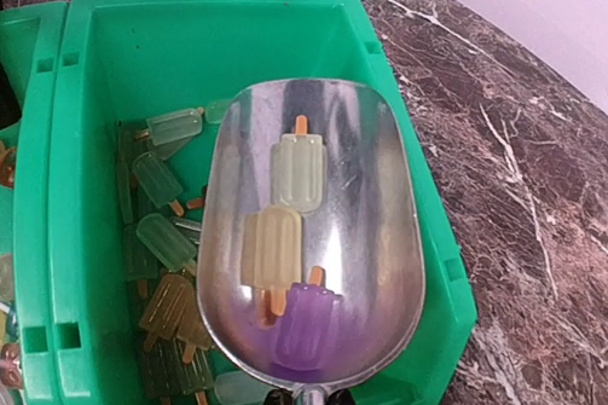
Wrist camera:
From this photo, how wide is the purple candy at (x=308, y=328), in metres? 0.015
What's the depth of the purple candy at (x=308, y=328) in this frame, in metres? 0.095
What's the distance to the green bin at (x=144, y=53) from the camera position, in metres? 0.161
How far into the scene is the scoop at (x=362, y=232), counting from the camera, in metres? 0.111
